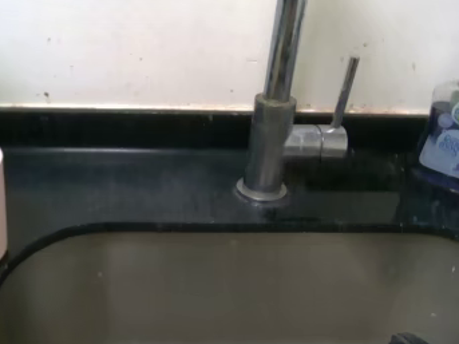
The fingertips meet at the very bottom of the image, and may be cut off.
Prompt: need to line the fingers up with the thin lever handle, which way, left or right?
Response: Right.

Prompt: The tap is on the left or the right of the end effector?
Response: Right.

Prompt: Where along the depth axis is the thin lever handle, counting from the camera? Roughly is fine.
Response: 383 mm.

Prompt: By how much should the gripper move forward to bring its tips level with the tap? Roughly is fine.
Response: 305 mm.

